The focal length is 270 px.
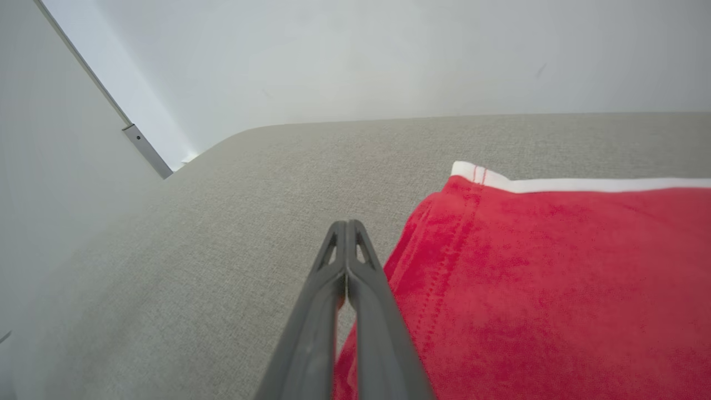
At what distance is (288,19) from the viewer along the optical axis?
0.531 meters

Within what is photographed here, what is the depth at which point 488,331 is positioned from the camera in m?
0.138

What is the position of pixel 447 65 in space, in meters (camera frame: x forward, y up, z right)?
(0.450, 0.258, 0.151)

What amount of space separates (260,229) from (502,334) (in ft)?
0.676

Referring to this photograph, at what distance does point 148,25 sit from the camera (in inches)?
28.63

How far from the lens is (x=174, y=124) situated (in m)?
0.997

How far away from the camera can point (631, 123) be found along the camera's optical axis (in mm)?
207

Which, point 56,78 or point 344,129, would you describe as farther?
point 56,78

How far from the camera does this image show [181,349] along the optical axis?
0.189 m

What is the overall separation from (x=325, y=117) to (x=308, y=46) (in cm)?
14.7

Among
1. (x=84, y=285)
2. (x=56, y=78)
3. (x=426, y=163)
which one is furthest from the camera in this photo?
(x=56, y=78)

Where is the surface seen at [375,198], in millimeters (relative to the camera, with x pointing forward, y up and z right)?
(229, 18, 16)

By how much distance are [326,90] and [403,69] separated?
0.183 metres

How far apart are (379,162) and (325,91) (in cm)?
40.3

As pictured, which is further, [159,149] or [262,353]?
[159,149]

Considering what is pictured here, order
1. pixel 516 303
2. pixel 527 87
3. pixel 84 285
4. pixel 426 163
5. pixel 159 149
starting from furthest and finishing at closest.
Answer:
pixel 159 149
pixel 527 87
pixel 84 285
pixel 426 163
pixel 516 303

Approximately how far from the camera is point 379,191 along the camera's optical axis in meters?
0.236

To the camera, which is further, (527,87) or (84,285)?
(527,87)

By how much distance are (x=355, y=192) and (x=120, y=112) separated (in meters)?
1.014

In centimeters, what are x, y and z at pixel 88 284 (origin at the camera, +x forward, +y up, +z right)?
(30.8, -7.6, -31.6)

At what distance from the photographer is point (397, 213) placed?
20.8cm

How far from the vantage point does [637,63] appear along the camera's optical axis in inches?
13.16

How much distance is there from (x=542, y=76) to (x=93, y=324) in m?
0.631
